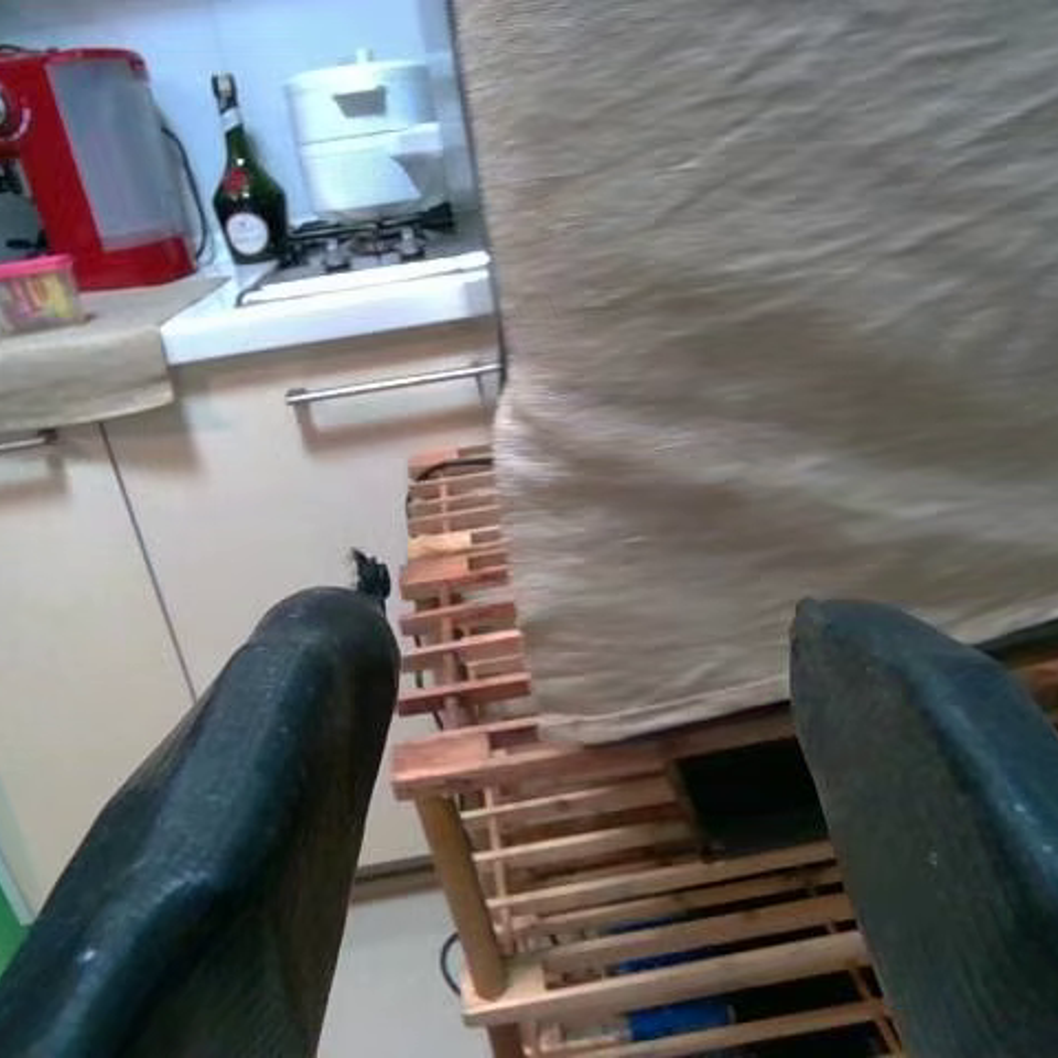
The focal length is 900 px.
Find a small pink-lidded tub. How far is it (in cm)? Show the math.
Position in the image: (25, 289)
Endpoints: (22, 260), (35, 329)
Apparent size = √((35 - 22)² + (329 - 260)²) = 70 px
True size ≈ 6.6 cm
Distance = focal length · true size / apparent size = 900 · 6.6 / 70 = 84.9 cm
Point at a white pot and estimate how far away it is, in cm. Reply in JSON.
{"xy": [362, 124], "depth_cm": 102.7}
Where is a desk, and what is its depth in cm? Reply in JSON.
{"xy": [31, 364], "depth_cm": 83.6}
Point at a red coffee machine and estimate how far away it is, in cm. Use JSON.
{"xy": [40, 155], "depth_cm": 104.1}
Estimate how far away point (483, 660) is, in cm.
58.0
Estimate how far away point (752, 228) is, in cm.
36.2
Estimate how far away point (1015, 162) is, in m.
0.360
